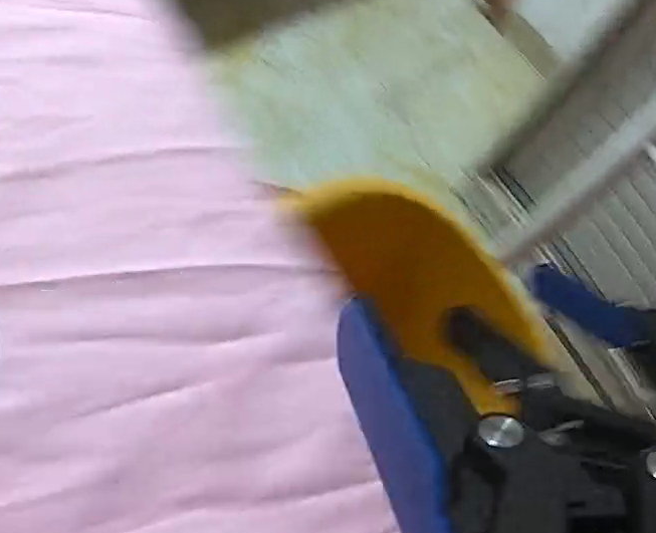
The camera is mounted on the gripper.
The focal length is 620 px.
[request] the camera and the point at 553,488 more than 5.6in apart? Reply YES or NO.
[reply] NO
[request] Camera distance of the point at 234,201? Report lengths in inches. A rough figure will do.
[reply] The camera is 8in from the point at 234,201.
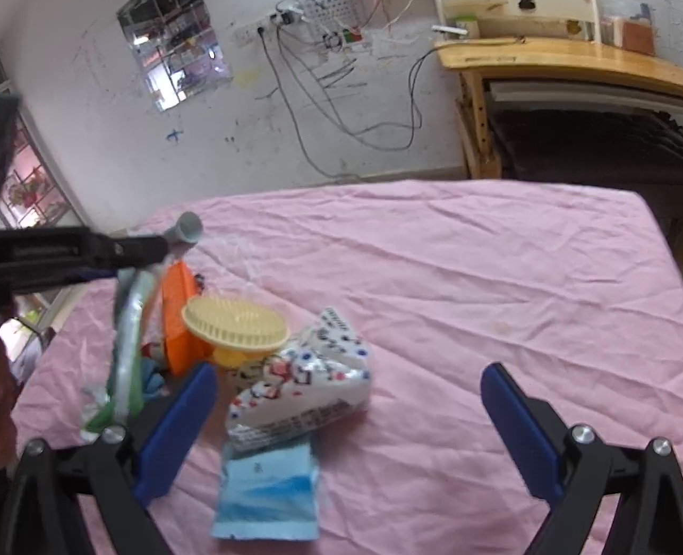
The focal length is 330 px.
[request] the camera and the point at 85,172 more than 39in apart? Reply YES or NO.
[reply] YES
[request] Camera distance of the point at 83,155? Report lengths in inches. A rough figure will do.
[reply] The camera is 76in from the point at 83,155.
